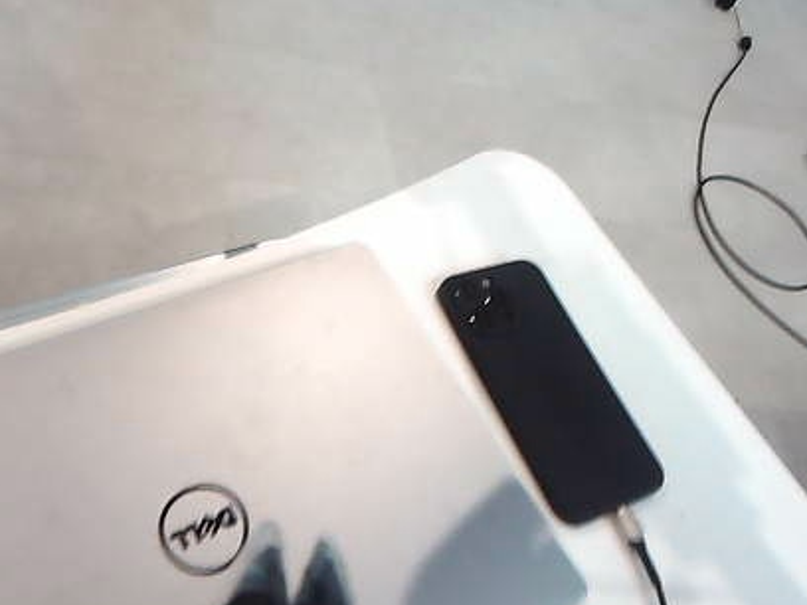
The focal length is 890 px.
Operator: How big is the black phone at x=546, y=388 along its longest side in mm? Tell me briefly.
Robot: About 162mm.
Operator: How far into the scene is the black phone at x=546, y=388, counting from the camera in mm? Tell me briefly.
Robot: 530mm.
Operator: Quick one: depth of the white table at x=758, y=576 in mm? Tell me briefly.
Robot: Around 516mm.
